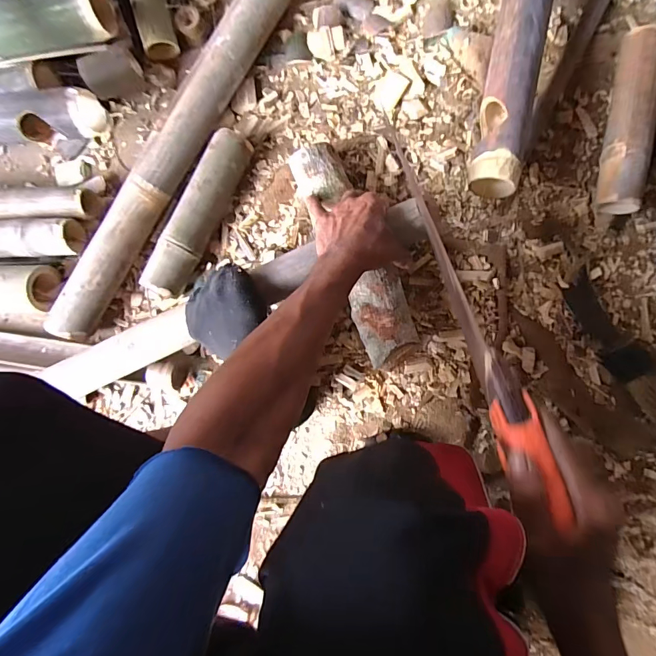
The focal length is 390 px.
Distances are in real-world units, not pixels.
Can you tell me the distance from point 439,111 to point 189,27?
0.429 m

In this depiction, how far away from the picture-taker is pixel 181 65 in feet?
2.172

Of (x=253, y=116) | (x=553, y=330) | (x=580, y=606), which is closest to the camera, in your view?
(x=580, y=606)

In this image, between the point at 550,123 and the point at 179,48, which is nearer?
the point at 550,123

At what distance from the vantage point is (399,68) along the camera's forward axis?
0.604 metres

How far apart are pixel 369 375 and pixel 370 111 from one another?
41.4 centimetres

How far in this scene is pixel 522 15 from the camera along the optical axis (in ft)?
1.500

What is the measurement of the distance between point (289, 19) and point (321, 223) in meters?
0.406

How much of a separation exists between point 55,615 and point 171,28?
0.772 metres

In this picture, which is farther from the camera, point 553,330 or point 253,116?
point 253,116

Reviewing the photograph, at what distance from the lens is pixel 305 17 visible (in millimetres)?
634

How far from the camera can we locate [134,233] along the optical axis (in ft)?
1.998

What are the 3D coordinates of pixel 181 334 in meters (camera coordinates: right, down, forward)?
(-0.203, 0.008, 0.573)

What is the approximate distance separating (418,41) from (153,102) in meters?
0.448

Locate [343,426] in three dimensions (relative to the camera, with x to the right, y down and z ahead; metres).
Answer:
(0.025, 0.143, 0.584)

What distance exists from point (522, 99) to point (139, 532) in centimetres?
55.8

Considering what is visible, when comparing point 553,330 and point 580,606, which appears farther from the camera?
point 553,330

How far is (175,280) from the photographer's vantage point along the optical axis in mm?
588

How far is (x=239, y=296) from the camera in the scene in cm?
49.3

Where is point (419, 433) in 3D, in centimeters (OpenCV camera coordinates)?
(13.5, 15.2, 56.7)

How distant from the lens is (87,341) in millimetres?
628

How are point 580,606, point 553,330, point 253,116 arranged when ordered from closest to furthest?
point 580,606 < point 553,330 < point 253,116

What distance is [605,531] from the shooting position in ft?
0.869
